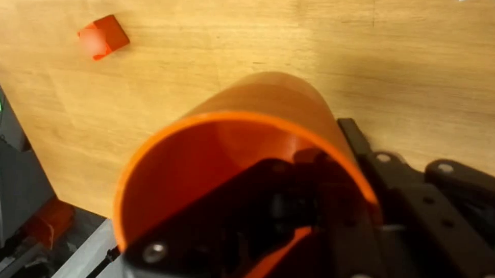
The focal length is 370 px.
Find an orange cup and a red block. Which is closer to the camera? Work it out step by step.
Orange cup: pixel (247, 129), depth ≈ 18.5 cm
Red block: pixel (102, 35), depth ≈ 40.1 cm
Depths: 18.5 < 40.1
Closer to the camera: orange cup
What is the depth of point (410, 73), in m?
0.30
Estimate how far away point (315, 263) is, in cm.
8.4
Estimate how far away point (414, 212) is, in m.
0.09
